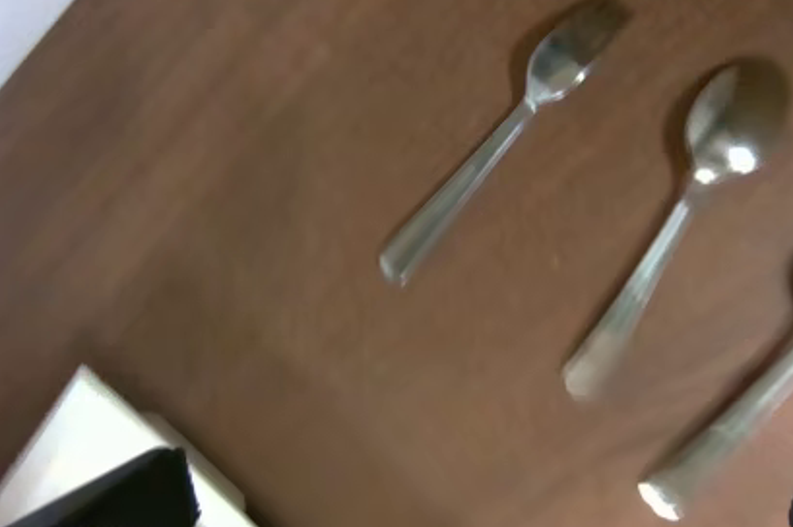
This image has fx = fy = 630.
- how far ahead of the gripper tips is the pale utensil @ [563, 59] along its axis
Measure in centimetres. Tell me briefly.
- Close to 26.4 centimeters.
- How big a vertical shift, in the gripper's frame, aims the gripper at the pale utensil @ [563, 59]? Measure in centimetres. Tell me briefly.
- Move 2.7 centimeters up.
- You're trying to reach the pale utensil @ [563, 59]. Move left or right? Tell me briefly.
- The answer is right.
